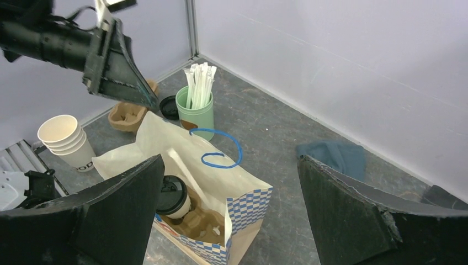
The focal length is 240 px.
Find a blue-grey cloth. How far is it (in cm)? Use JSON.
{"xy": [341, 155], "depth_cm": 68.4}
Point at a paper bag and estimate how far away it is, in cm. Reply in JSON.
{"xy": [239, 203], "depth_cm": 38.6}
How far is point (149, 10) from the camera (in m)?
0.836
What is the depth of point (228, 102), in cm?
88.7
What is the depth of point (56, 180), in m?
0.662
